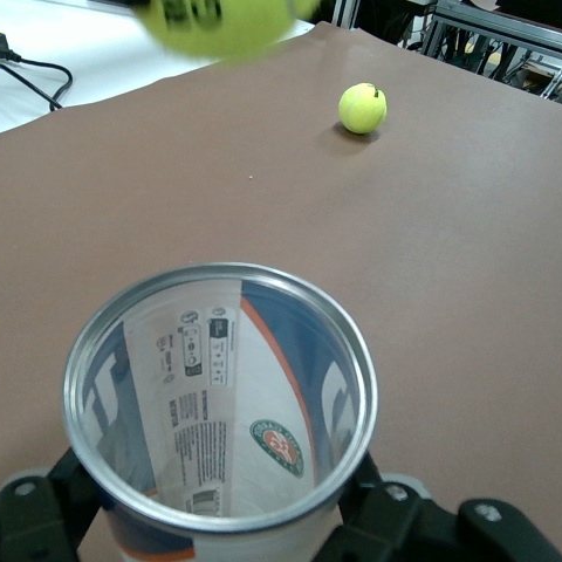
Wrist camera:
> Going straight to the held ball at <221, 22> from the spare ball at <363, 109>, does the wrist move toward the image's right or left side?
left
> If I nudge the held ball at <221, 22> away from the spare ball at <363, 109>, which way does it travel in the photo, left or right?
left
